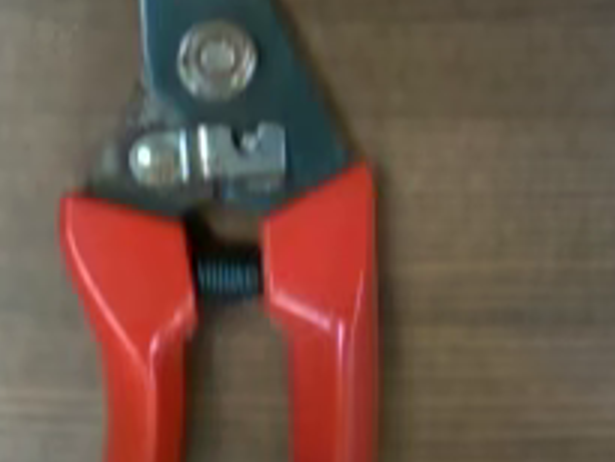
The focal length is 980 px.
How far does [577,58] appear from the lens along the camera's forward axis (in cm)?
17.4

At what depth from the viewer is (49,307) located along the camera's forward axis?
6.55 inches

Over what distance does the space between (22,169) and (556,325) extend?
0.316ft

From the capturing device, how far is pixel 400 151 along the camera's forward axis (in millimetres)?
172

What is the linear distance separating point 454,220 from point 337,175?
24 mm

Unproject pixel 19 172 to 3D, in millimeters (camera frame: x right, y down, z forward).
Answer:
(-49, -10, 163)

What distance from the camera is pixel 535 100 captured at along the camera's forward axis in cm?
17.4

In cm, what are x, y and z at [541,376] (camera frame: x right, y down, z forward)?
(4.0, 2.6, 17.9)

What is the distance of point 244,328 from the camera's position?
171 mm

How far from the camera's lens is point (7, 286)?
0.541 ft

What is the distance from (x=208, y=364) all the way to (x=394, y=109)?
0.176 ft

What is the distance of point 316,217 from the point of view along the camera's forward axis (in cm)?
16.0

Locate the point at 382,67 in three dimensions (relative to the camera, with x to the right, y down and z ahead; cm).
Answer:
(1.2, -2.7, 17.0)

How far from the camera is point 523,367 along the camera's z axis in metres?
0.179

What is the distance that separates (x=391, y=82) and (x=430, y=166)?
0.016m

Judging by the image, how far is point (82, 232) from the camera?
15.5 centimetres

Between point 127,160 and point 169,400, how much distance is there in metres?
0.040

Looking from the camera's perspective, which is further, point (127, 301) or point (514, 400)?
point (514, 400)

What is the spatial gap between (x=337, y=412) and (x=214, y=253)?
0.033 meters
